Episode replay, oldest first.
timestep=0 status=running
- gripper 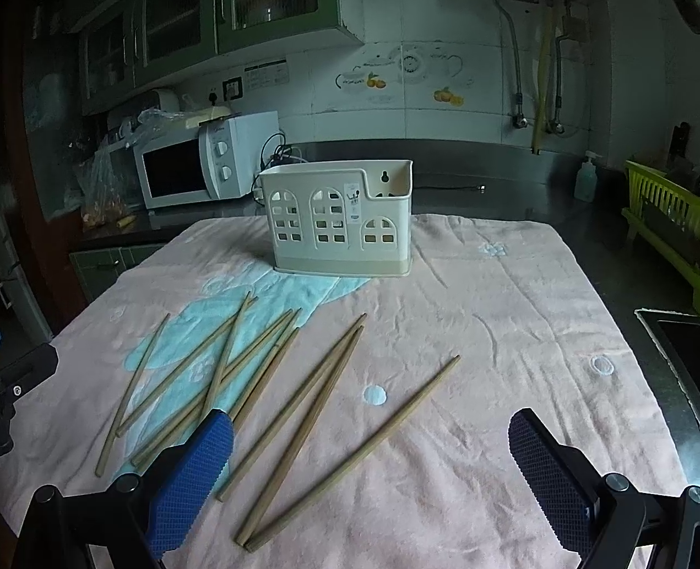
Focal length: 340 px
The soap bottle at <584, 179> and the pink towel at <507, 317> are 80.6 centimetres apart.
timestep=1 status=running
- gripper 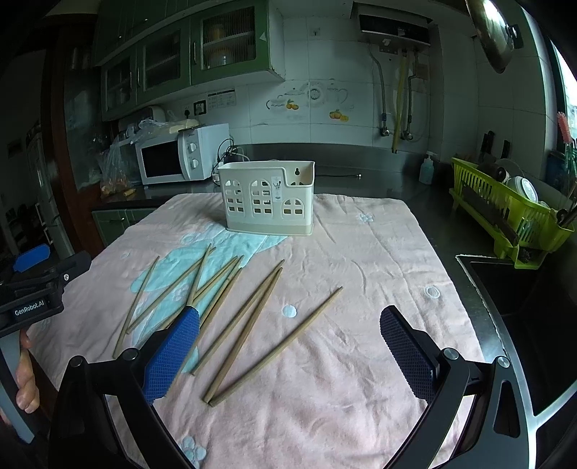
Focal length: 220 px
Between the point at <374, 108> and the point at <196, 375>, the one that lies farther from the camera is the point at <374, 108>.
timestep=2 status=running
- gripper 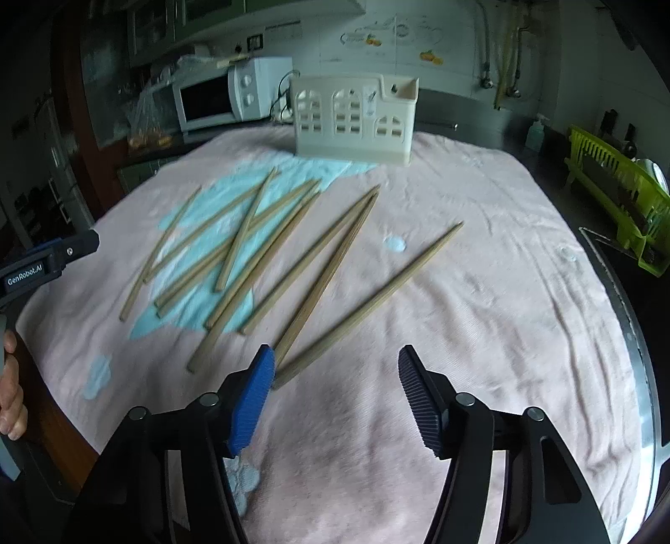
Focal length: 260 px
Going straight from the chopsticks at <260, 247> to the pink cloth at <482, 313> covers 19.8 centimetres.
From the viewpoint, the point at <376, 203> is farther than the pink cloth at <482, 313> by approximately 11.0 centimetres.
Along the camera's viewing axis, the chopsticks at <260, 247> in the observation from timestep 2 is 23.2 centimetres out.
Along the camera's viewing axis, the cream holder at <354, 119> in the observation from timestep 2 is 33.6 centimetres out.
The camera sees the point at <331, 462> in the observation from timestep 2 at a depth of 10.6 centimetres.
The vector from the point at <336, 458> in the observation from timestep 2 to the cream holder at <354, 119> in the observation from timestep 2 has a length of 39.6 centimetres.
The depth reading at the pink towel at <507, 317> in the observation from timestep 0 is 34.5 centimetres.
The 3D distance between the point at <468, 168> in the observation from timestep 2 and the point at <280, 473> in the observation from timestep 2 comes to 47.5 centimetres.
